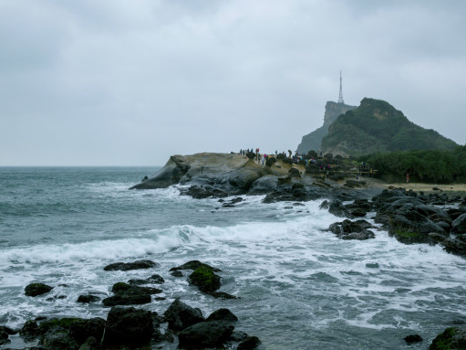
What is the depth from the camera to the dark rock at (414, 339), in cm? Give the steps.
Edge pixels: (403, 340), (422, 337)
Real size across the line of sight ≈ 36.9 cm
Apparent size = √((422 - 403)² + (340 - 337)²) = 19 px
Focal length ≈ 390 px
Depth = focal length × real size / apparent size = 390 × 36.9 / 19 = 757.4 cm
